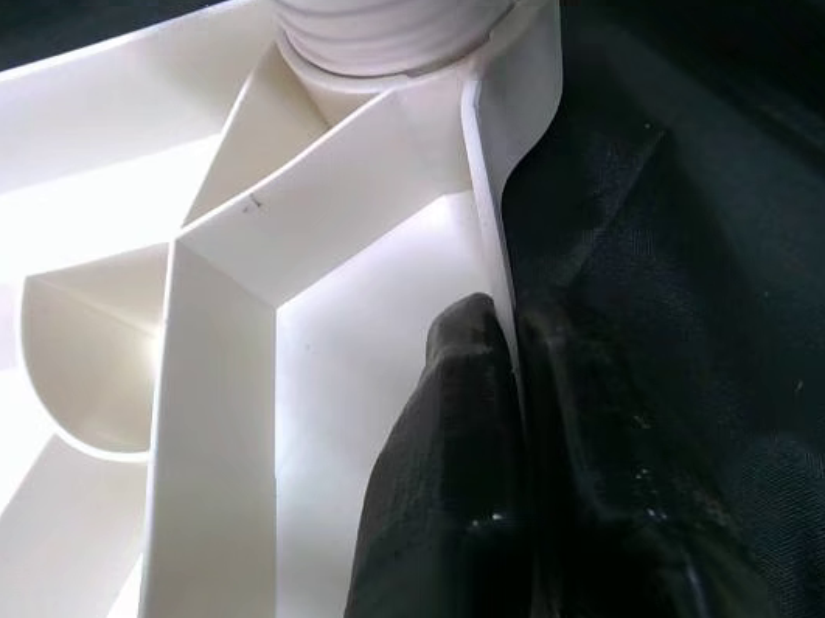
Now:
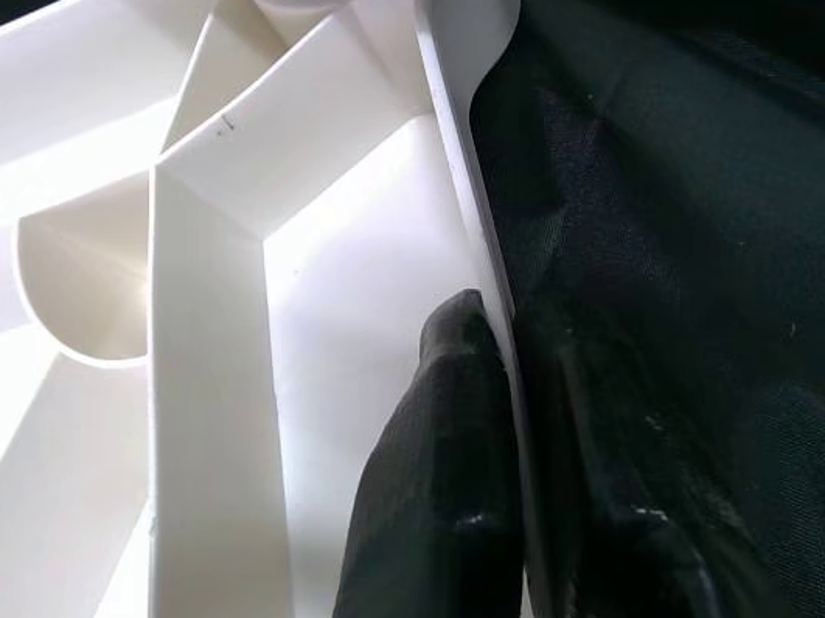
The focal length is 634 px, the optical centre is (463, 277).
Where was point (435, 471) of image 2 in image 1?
on the gripper
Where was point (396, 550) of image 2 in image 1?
on the gripper
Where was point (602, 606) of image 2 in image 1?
on the gripper
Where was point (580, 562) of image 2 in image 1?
on the gripper
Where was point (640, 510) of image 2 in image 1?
on the gripper
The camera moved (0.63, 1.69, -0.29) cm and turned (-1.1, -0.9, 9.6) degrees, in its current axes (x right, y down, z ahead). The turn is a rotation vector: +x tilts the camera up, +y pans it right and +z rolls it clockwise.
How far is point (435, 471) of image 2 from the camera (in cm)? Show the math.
Same point in image 1: it moves with the camera, so can't triangulate
Depth ≈ 6.1 cm
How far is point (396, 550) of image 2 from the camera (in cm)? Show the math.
Same point in image 1: it moves with the camera, so can't triangulate
Depth ≈ 5.7 cm
